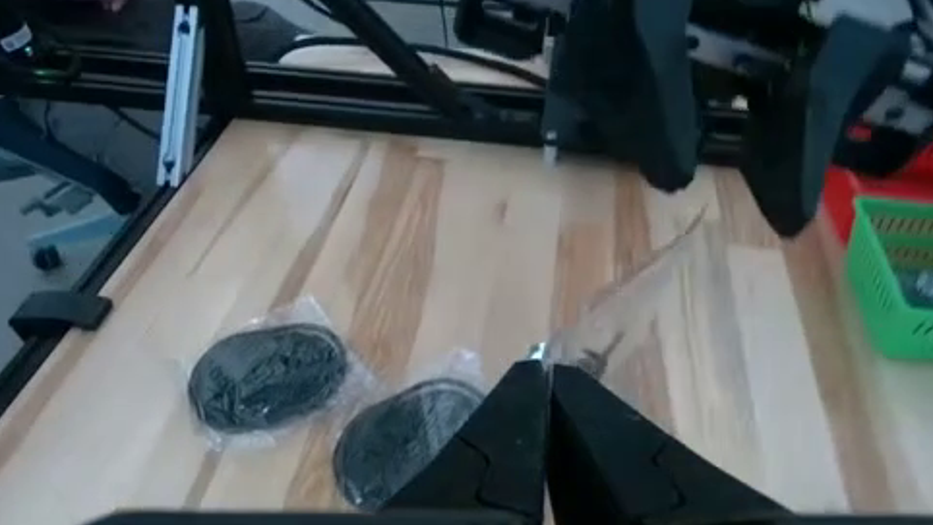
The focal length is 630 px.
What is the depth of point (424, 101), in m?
0.605
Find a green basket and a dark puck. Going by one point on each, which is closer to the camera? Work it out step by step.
Green basket: pixel (912, 235), depth ≈ 45.8 cm
Dark puck: pixel (271, 370), depth ≈ 39.0 cm
Depths: 39.0 < 45.8
Closer to the camera: dark puck
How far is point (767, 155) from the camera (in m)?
0.203
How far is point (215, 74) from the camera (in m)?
0.576
